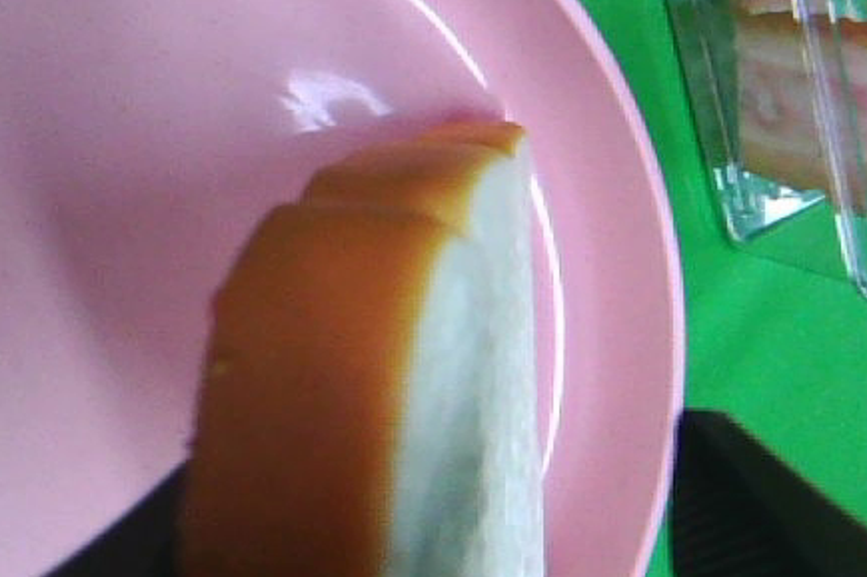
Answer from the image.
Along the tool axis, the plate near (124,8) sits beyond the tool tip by seven centimetres.
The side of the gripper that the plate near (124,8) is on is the left.
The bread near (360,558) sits seven centimetres from the camera.
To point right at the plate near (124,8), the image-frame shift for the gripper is up.
